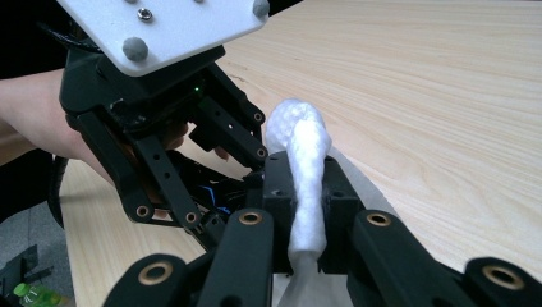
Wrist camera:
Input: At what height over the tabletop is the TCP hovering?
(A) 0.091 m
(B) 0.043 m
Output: A
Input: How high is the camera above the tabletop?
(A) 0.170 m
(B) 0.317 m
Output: A
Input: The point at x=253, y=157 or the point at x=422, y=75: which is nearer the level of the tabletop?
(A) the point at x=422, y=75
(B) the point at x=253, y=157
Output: A
